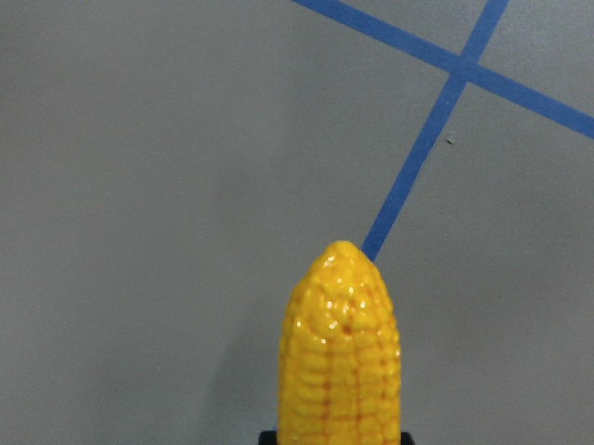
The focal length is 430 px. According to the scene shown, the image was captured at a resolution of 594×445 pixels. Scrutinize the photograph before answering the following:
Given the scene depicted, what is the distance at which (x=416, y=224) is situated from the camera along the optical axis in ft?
0.784

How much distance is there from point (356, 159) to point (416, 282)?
0.251 feet

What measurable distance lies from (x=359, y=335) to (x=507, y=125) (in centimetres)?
16.5

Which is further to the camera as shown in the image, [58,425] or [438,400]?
[58,425]

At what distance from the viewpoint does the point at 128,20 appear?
24.7 centimetres

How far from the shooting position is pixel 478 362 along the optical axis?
0.790 feet

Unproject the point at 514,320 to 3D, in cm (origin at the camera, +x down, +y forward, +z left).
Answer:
(5.5, 23.7, -12.1)

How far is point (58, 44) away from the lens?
25.2 centimetres

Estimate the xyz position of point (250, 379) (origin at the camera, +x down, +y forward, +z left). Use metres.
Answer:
(0.094, 0.254, 0.028)

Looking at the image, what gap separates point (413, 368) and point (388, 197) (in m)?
0.099

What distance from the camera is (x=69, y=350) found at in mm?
264

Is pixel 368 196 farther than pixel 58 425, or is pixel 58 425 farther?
pixel 58 425

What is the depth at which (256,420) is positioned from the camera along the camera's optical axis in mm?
255

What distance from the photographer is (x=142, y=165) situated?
25.2 cm

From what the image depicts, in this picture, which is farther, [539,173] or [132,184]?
[132,184]

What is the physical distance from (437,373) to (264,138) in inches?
6.54

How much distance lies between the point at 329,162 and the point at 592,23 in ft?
0.512

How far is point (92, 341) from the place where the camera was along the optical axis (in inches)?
10.30

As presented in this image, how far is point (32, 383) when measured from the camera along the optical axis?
267 mm

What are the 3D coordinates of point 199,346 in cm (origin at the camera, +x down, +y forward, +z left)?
(7.5, 25.5, 5.9)

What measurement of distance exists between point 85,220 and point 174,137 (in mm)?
74
